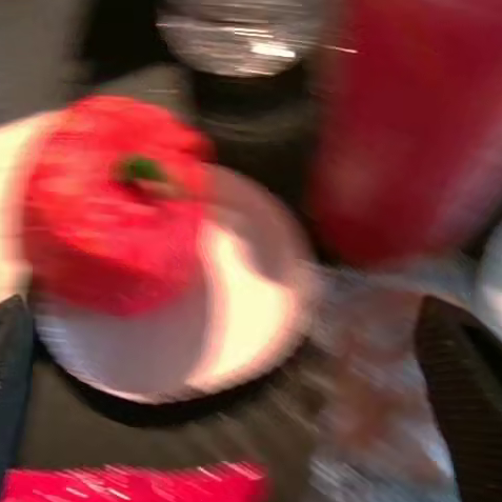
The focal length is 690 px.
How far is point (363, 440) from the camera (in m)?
0.241
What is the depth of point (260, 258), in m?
0.286
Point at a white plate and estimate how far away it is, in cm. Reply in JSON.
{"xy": [174, 354], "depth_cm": 27.3}
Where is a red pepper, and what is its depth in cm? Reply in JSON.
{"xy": [118, 178], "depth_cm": 23.6}
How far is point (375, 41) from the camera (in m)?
0.192
